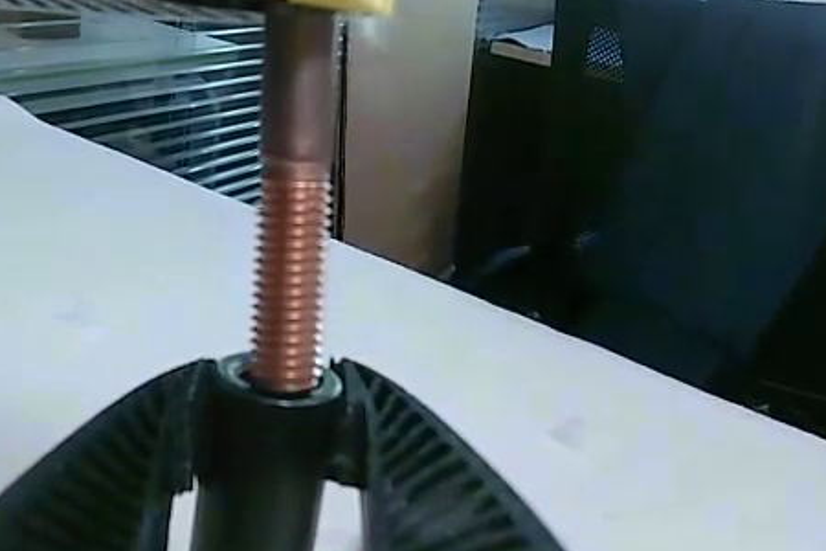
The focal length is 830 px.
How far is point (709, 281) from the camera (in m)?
0.465
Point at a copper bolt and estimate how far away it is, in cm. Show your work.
Pixel: (300, 35)
Edges: (261, 199), (329, 202)
Size in the image = √((329 − 261)² + (202 − 199)²) = 68 px
Real size ≈ 1.0 cm
Distance = focal length × real size / size in the image = 830 × 1.0 / 68 = 12.2 cm
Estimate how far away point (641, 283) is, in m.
0.489
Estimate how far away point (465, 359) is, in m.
0.452
